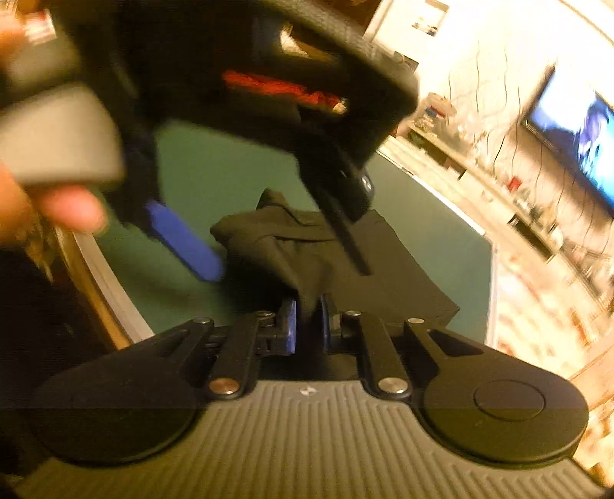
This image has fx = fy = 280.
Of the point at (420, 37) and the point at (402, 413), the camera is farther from the point at (420, 37).
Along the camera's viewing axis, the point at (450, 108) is 1.79m out.
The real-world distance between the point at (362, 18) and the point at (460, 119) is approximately 1.08m.
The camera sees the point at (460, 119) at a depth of 1.83m.
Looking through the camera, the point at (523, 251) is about 1.97m away.
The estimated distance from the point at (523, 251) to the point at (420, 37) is 1.96m.
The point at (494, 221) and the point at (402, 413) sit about 2.54m from each other.
